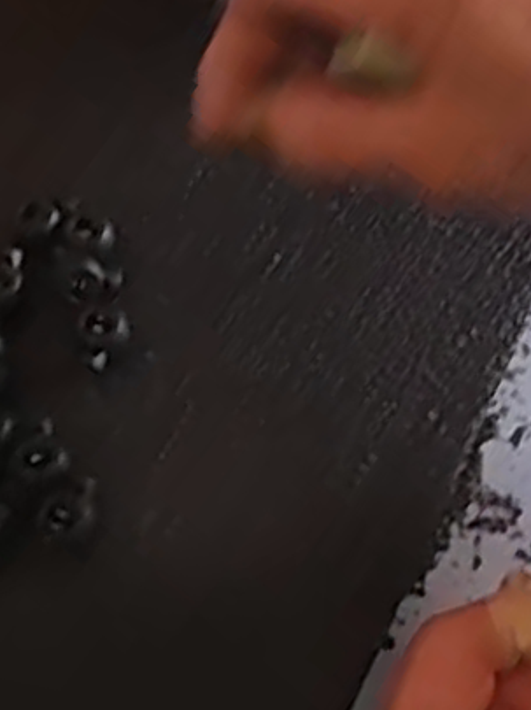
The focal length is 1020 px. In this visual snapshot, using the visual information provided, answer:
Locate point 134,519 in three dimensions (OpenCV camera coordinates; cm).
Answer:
(-3.9, 4.8, 31.0)

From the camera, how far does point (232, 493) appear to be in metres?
0.315

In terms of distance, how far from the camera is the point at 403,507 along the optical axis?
31.8 centimetres

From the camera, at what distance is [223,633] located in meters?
0.307

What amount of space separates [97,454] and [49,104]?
202mm

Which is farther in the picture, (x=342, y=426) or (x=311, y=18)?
(x=342, y=426)

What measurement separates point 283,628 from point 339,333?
3.54 inches

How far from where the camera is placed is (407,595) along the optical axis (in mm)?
312

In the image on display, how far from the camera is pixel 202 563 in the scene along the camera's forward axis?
0.311 meters

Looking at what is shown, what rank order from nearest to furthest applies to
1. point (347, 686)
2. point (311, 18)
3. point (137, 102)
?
point (311, 18) < point (347, 686) < point (137, 102)

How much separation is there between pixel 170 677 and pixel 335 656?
0.154 ft

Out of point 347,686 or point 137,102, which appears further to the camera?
point 137,102

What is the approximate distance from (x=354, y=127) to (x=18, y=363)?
0.141 m

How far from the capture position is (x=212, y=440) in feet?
1.046

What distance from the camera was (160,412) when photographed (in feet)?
1.050

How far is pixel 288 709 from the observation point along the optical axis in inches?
11.91

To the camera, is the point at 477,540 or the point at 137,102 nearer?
the point at 477,540

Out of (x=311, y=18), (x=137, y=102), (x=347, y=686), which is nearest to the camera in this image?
(x=311, y=18)

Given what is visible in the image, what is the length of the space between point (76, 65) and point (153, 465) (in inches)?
8.57

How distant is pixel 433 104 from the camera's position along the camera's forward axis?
0.221m

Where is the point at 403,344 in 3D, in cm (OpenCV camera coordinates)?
(4.4, -0.4, 33.1)

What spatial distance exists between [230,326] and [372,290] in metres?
0.048

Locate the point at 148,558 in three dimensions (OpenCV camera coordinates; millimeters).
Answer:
(-35, 59, 308)
